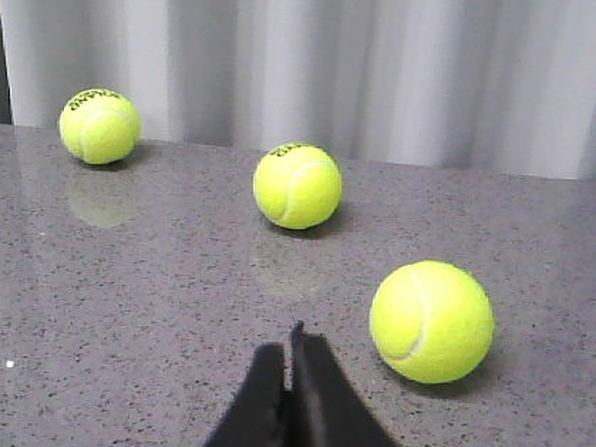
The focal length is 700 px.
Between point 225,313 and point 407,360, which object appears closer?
point 407,360

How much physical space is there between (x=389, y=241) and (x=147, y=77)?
29.3 centimetres

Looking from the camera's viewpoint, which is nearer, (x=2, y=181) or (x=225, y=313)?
(x=225, y=313)

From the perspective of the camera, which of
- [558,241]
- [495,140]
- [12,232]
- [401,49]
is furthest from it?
[495,140]

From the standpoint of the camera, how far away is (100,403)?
0.369 metres

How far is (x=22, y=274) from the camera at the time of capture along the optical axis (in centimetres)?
47.0

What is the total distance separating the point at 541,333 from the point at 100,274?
291 millimetres

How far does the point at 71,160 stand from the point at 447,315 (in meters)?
0.408

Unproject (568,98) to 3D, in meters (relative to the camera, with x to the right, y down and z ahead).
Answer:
(0.247, -0.114, 0.648)

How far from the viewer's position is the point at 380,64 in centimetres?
66.6

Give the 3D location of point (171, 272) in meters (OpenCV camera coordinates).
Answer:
(-0.088, 0.034, 0.483)

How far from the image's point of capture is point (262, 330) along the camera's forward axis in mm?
432

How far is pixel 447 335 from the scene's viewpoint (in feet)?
1.207

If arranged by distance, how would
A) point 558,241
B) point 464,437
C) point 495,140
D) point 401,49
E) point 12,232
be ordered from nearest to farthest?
point 464,437 → point 12,232 → point 558,241 → point 401,49 → point 495,140

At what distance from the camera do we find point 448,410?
0.382 meters

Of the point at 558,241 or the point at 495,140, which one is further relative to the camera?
the point at 495,140

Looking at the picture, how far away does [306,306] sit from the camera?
1.503 ft

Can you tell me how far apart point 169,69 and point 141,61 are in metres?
0.036

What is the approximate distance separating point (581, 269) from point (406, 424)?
0.741 feet

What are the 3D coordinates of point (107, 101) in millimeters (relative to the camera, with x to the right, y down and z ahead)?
(-166, -106, 604)

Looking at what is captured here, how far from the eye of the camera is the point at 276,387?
96mm

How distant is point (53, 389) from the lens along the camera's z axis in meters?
0.376

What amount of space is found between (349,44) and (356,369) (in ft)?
1.178
